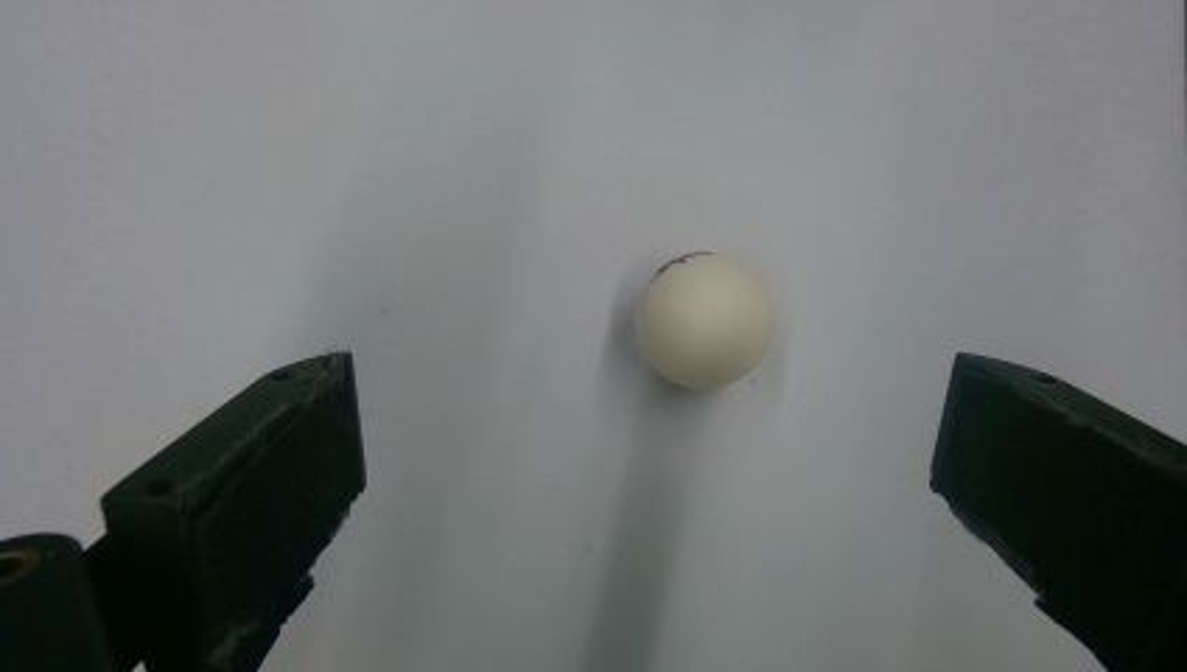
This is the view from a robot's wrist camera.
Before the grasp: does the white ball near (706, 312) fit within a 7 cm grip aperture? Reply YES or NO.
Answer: YES
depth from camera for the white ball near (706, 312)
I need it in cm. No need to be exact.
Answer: 16
